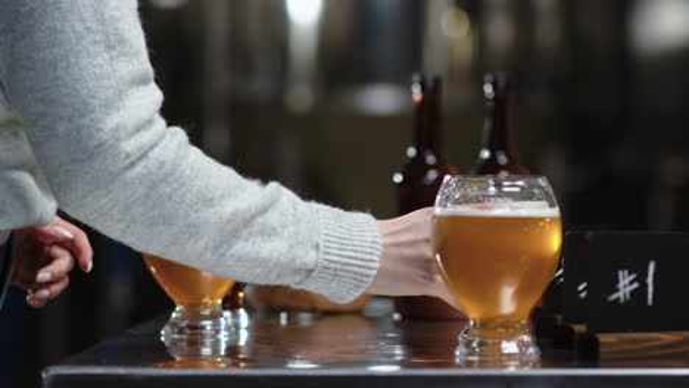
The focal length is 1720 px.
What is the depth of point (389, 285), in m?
1.325
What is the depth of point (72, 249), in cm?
159.9
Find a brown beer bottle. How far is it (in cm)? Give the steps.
Position in the image: (423, 180)
Opposite edges: (420, 315), (426, 77)
Span in the image = √((426 − 420)² + (315 − 77)²) = 238 px
Real span ≈ 22.8 cm
Distance from the camera = focal length × real span ÷ span in the image = 1720 × 22.8 ÷ 238 = 164.8 cm
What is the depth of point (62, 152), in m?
1.200
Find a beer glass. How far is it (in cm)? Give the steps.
Position in the image: (496, 260)
Opposite edges: (495, 177), (498, 365)
Span in the image = √((498 − 495)² + (365 − 177)²) = 188 px
Real span ≈ 13.7 cm
Distance from the camera = focal length × real span ÷ span in the image = 1720 × 13.7 ÷ 188 = 125.3 cm
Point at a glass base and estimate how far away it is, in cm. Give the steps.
Position in the image: (498, 346)
Opposite edges: (460, 344), (538, 347)
Span in the image = √((538 − 460)² + (347 − 344)²) = 78 px
Real span ≈ 5.7 cm
Distance from the camera = focal length × real span ÷ span in the image = 1720 × 5.7 ÷ 78 = 125.7 cm
